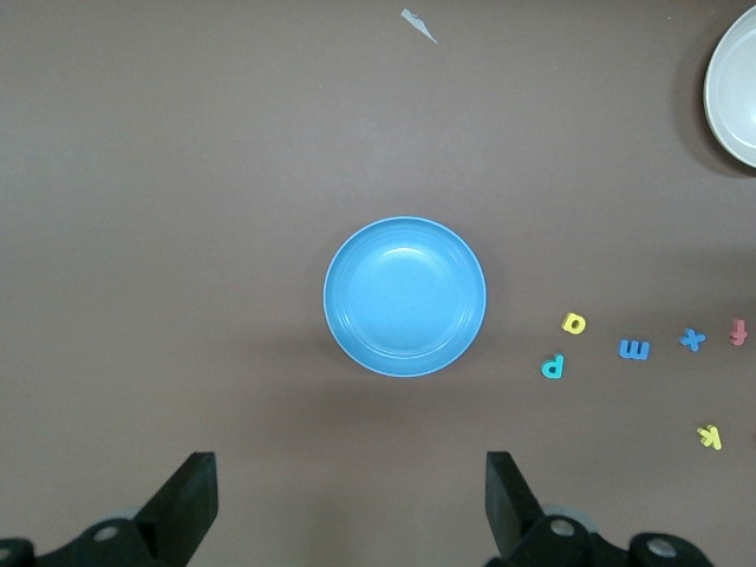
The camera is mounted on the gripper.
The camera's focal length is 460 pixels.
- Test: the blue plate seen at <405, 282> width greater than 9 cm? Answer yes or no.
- yes
